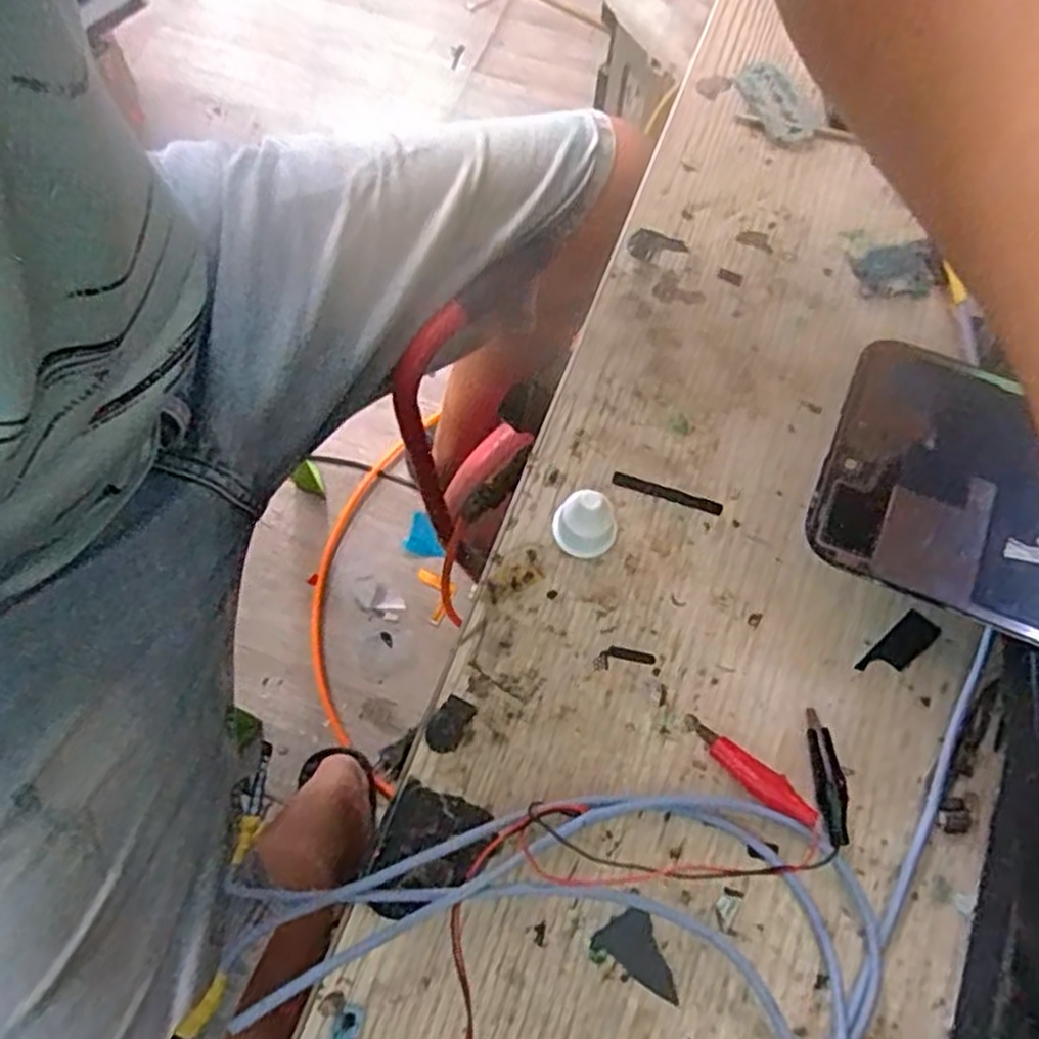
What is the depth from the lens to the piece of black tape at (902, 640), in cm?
24.1
